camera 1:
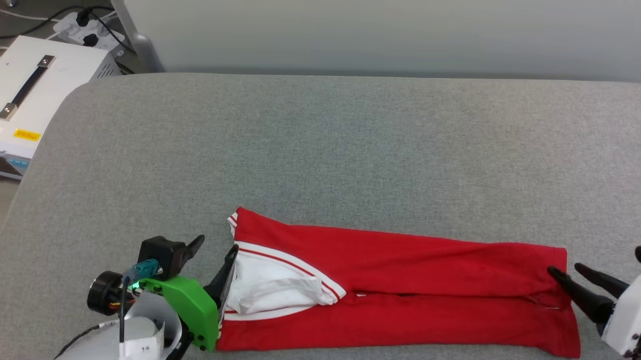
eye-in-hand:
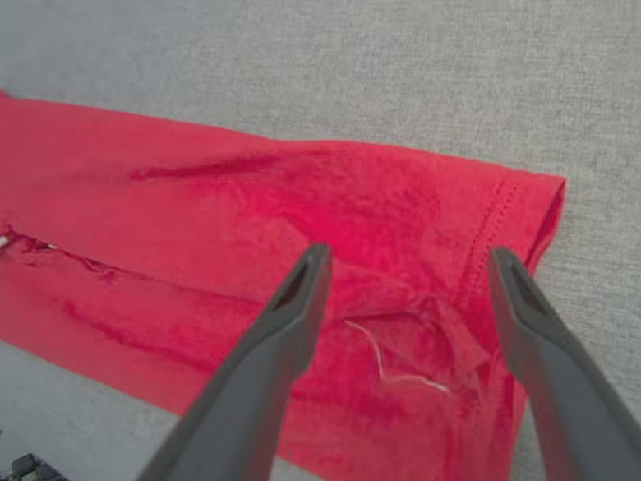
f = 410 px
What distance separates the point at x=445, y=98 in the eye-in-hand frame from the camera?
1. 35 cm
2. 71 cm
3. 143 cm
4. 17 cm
4

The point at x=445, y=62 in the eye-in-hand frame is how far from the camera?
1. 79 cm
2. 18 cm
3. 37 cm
2

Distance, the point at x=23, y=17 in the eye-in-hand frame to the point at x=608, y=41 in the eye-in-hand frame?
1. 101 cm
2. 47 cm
2

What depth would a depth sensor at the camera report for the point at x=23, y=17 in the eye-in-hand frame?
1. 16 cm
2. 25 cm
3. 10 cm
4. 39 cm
4

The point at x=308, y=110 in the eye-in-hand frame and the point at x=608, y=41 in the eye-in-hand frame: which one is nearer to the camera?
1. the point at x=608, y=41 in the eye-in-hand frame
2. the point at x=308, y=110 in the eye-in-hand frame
1

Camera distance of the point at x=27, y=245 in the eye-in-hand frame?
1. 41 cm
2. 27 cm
2

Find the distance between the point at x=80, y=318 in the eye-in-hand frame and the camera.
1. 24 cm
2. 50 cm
1

